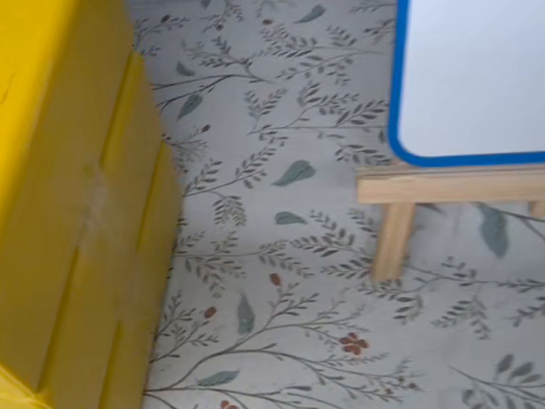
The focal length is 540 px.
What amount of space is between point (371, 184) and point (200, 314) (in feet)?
0.467

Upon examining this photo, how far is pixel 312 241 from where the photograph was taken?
1.386 feet

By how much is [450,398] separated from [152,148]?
0.225 meters

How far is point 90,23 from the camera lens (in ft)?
0.840

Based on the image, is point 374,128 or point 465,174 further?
point 374,128

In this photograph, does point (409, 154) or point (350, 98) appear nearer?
point (409, 154)

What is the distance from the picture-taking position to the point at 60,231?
223 mm

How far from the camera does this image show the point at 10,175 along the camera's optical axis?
0.614ft

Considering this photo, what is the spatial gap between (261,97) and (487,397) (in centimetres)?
27.4

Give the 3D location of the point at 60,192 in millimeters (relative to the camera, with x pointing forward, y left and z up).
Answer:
(223, 91, 6)

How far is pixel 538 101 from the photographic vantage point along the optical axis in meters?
0.324

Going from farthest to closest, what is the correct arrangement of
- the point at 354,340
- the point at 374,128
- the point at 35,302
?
1. the point at 374,128
2. the point at 354,340
3. the point at 35,302

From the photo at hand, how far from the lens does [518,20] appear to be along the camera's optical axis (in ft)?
0.992

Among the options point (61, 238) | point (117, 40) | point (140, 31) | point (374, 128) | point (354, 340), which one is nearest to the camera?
point (61, 238)

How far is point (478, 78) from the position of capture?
320mm

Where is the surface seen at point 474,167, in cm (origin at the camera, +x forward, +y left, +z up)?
(34.4, -9.8, 1.6)

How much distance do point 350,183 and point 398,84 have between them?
0.430ft

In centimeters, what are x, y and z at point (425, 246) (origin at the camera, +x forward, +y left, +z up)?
(41.6, -9.3, -2.8)

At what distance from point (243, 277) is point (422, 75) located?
0.546 ft

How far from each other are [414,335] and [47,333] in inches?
9.67

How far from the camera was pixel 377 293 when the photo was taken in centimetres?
39.8

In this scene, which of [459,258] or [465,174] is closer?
[465,174]

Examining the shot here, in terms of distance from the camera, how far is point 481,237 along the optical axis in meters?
0.418
